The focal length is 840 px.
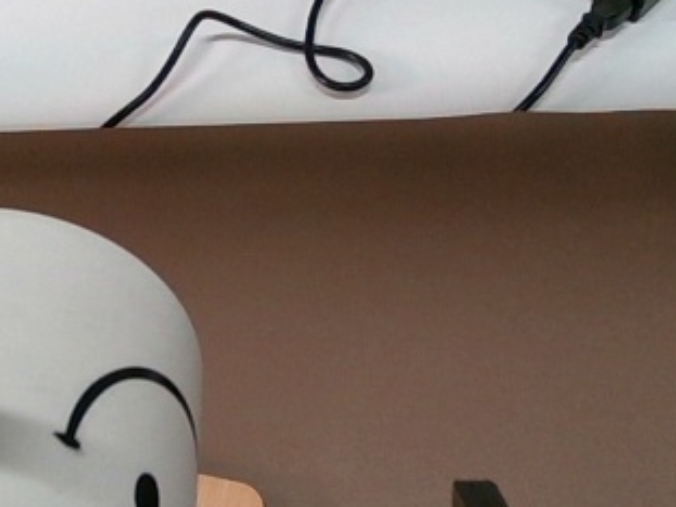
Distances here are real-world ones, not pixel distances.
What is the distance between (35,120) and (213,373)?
8.75 inches

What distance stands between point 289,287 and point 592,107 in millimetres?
222

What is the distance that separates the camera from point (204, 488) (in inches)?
15.66

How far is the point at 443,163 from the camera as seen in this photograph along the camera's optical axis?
1.641 feet

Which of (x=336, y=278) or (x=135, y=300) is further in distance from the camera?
(x=336, y=278)

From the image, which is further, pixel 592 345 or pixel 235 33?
pixel 235 33

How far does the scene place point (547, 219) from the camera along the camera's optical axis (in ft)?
1.572

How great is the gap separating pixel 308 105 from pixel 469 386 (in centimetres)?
20.6

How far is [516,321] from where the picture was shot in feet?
1.475

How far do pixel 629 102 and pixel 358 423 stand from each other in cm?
26.4

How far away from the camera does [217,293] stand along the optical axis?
0.460m

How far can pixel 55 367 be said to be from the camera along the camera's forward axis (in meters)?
0.141

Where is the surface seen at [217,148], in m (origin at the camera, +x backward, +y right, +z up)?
(-0.510, -0.075, 0.065)

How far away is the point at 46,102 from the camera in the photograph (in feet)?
1.769

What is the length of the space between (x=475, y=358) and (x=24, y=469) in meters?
0.334

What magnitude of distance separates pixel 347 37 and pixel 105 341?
1.439 feet

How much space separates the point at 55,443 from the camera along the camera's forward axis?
0.133m

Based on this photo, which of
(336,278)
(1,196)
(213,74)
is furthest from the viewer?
(213,74)

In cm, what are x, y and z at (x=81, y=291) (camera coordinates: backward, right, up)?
(-15.6, -4.9, -0.7)

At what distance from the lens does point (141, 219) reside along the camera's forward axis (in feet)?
1.594

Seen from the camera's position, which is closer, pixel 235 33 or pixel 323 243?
pixel 323 243

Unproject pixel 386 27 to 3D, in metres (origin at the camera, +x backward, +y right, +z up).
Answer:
(-0.560, 0.032, 0.153)

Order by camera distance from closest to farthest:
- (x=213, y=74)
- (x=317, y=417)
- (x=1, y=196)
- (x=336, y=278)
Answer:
(x=317, y=417), (x=336, y=278), (x=1, y=196), (x=213, y=74)
